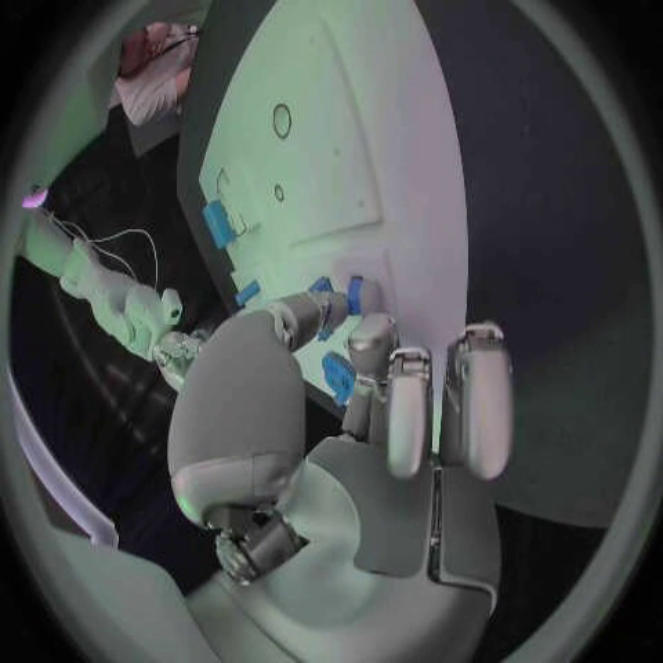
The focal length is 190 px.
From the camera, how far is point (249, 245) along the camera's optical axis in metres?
0.246

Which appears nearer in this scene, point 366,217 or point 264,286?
point 366,217

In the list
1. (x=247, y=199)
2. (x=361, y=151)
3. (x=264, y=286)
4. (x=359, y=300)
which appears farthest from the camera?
(x=264, y=286)

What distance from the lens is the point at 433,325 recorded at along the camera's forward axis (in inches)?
4.88

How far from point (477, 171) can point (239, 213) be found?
0.721 feet

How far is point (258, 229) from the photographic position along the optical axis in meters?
0.208

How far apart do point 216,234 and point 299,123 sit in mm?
213

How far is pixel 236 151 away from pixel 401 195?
0.188 meters

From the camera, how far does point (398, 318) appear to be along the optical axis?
0.142 m

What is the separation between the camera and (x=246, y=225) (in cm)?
19.0

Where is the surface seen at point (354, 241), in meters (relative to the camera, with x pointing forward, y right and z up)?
(0.131, 0.015, 0.053)

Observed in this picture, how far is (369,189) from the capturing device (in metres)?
0.099

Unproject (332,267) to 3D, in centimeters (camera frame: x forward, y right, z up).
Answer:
(15.4, -0.1, 4.4)

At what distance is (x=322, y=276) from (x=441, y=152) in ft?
0.403

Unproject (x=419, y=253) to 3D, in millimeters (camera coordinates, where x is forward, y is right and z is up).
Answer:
(106, 53, 39)

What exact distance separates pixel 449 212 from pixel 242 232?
213mm

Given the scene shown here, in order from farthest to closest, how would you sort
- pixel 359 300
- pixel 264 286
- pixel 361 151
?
1. pixel 264 286
2. pixel 359 300
3. pixel 361 151

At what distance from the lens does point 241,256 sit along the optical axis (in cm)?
28.6

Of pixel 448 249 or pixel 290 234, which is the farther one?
pixel 290 234

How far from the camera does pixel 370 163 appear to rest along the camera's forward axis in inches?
3.63

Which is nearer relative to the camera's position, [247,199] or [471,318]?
[471,318]

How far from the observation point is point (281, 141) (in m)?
0.114

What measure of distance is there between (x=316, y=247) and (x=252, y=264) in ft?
0.523
